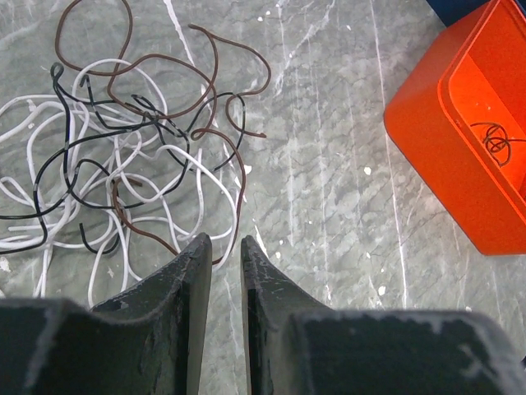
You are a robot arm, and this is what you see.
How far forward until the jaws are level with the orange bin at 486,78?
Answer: 11.0 inches
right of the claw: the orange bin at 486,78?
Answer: yes
